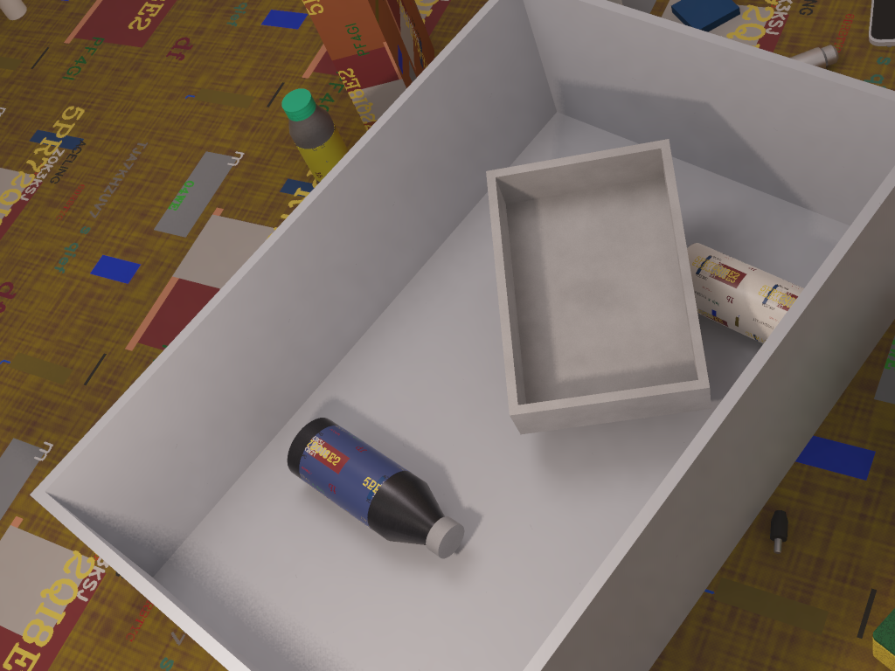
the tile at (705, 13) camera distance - 118.4 centimetres
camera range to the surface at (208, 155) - 129.6 centimetres
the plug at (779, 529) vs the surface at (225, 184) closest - the plug at (779, 529)
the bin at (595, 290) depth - 97.6 centimetres
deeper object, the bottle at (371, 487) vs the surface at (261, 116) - the surface at (261, 116)
